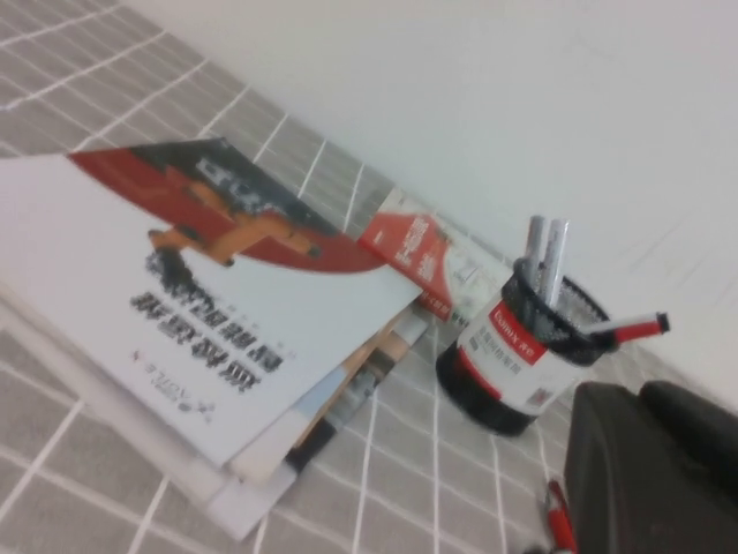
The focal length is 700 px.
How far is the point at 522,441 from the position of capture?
51.3 cm

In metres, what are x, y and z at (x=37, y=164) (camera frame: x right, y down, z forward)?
(-0.193, -0.073, 0.421)

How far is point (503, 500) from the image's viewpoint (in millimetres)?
442

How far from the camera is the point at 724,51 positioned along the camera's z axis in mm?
684

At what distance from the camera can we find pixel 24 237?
36.2 cm

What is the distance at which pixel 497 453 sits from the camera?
0.481 meters

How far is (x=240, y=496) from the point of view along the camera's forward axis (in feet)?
1.061

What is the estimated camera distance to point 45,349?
32.6cm

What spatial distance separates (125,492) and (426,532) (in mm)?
165

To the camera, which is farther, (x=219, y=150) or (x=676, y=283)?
(x=676, y=283)

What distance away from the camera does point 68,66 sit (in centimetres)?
57.1

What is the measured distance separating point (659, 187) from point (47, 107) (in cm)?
60.1

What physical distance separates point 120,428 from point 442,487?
0.194 m

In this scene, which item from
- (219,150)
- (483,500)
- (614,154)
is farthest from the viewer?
(614,154)

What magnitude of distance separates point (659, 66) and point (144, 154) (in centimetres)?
50.7

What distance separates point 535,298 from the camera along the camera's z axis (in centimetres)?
46.5

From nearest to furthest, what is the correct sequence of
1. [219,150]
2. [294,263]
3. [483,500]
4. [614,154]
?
[483,500] < [294,263] < [219,150] < [614,154]

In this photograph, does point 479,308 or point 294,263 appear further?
point 479,308

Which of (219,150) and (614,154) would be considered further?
(614,154)

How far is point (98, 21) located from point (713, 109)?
61.3cm

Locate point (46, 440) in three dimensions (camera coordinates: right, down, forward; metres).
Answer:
(-0.131, 0.064, 0.293)

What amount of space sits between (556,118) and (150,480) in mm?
589

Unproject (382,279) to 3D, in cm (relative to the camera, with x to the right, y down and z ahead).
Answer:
(1.6, -0.6, 55.1)
